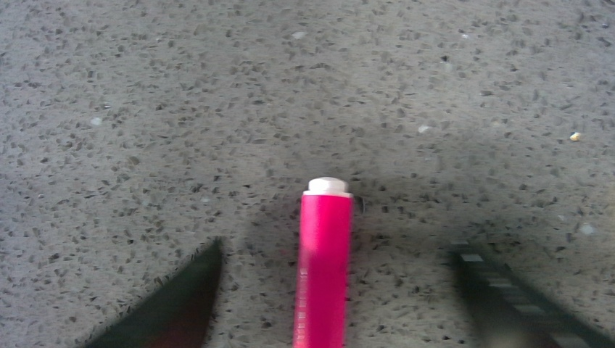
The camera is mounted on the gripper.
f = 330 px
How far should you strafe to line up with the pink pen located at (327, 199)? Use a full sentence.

The left-right offset of the pink pen located at (327, 199) with respect to the end effector is 0.3 cm to the left.

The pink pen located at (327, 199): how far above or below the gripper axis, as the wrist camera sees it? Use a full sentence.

The up/down offset of the pink pen located at (327, 199) from the tool axis, in the tool frame, is 1.7 cm up.

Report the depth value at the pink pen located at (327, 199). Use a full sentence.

In this image, the depth of the pink pen located at (327, 199) is roughly 9.4 cm.

